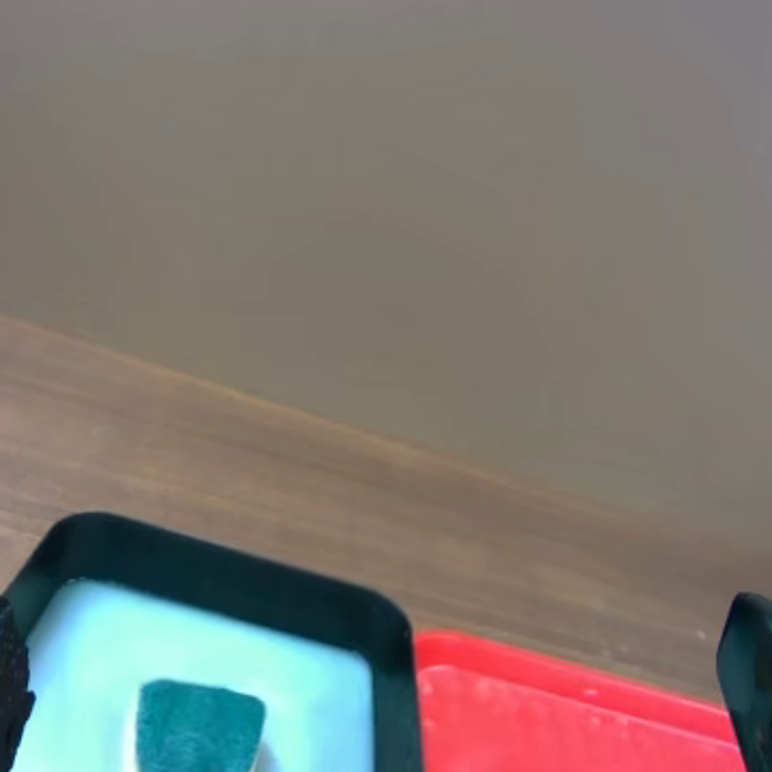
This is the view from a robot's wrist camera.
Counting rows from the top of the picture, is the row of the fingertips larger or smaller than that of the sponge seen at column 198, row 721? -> Smaller.
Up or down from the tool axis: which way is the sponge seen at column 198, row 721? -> Down.
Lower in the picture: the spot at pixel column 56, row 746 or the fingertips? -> The spot at pixel column 56, row 746.
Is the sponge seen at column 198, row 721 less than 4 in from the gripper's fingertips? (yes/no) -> No.
